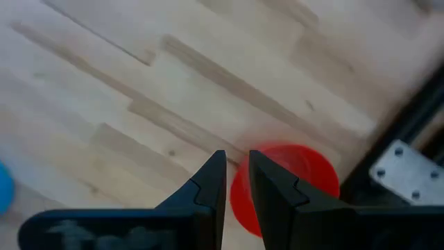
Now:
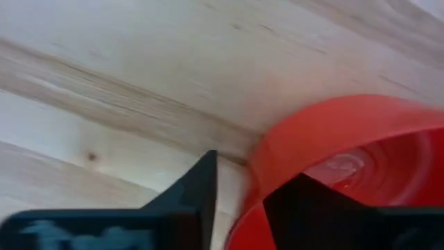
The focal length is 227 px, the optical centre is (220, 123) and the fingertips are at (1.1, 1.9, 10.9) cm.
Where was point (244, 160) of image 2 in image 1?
[236, 163]
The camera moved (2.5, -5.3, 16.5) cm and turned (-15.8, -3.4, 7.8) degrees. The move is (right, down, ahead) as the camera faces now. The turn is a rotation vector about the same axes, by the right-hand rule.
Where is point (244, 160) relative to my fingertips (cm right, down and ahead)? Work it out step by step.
Same point in image 1: (236, 163)
Lens distortion: small
Without the rotation = (236, 163) rotated by (15.8, 3.4, -7.8) degrees = (250, 97)
Parallax in y = 97 - 160 = -63 px
Pixels from centre = 97 - 123 = -26 px
Depth = (focal length * move down - pixels from centre * move ahead) / parallax = (227 * (-5.3) - (-26) * 16.5) / (-63) = (-1203.1 - (-429)) / (-63) = -774.1 / (-63) = 12.3 cm
Right of the camera = (x - centre x) * depth / focal length = (244 - 220) * 12.3 / 227 = 1.3 cm
Down from the camera = (y - centre y) * depth / focal length = (160 - 123) * 12.3 / 227 = 2.0 cm
Offset = (right, down, depth) - fingertips = (1.3, 2.0, 12.3) - (1.1, 1.9, 10.9) = (0.2, 0.1, 1.4) cm
Between the fingers? maybe
